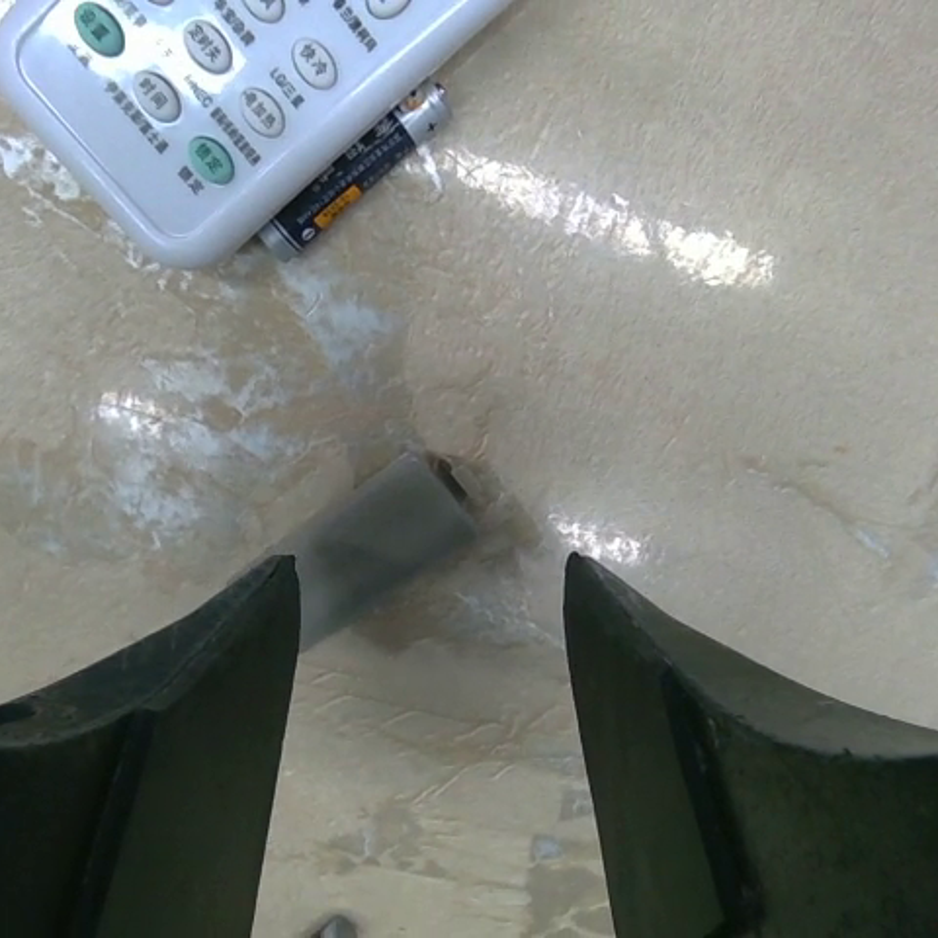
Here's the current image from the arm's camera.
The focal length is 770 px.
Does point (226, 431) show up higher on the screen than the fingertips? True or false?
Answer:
True.
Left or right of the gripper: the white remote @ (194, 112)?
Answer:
The white remote @ (194, 112) is positioned to the gripper's left.
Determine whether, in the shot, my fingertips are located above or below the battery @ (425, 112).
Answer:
The fingertips appear below the battery @ (425, 112) in the shot.
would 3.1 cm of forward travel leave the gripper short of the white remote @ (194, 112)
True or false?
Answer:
True.
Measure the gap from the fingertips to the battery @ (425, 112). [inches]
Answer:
Straight-line range from the fingertips to the battery @ (425, 112): 3.3 in.
